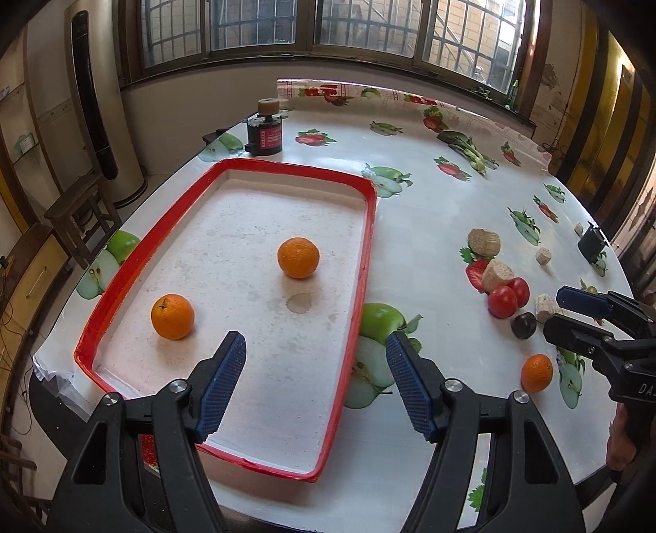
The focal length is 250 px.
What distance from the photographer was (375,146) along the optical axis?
43.0 cm

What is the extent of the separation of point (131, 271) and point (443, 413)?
0.825 feet

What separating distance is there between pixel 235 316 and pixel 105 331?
0.412ft

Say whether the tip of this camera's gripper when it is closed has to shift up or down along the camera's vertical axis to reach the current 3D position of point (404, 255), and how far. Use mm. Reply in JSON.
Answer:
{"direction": "up", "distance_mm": 49}

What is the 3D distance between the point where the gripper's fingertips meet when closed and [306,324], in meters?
0.066

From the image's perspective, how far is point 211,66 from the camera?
1060 millimetres

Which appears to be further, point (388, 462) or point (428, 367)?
point (388, 462)

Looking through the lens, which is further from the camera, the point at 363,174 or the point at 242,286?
the point at 363,174

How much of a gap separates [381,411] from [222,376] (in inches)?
4.87

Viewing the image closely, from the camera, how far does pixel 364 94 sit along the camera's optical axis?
1.566 ft

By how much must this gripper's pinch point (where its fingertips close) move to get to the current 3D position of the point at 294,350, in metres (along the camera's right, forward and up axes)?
(-0.015, 0.051, -0.026)

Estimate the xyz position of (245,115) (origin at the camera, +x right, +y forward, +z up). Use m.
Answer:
(-0.428, 1.312, 0.951)

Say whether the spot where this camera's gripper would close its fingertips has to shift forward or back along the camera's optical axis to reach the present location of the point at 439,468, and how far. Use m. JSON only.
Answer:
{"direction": "back", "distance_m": 0.090}

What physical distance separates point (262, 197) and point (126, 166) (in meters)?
1.829

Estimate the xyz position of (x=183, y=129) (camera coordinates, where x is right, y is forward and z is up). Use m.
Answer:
(-0.933, 1.411, 0.987)

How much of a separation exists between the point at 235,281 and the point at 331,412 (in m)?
0.136

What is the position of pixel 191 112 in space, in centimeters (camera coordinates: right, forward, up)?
(-83.0, 130.8, 104.9)

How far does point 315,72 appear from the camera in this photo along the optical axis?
1.061 meters

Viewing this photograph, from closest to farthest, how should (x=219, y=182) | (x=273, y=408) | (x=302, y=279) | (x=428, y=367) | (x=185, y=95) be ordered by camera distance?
(x=428, y=367) → (x=273, y=408) → (x=302, y=279) → (x=219, y=182) → (x=185, y=95)

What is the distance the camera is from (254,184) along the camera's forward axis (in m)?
0.316

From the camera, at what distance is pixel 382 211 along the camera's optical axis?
0.976 feet

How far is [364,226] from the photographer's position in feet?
0.881

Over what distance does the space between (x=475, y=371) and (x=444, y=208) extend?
0.229 meters

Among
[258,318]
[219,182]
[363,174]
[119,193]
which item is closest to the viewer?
[258,318]

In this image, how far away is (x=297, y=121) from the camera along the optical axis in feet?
1.623

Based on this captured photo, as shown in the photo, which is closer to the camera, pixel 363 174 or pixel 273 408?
pixel 273 408

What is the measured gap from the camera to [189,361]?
16.6 cm
